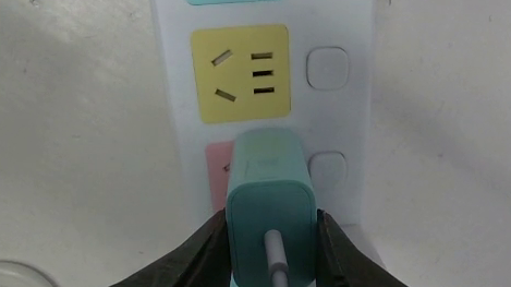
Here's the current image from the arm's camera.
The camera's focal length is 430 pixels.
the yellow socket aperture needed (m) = 0.032
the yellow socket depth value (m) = 0.149
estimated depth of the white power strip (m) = 0.147
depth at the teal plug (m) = 0.128
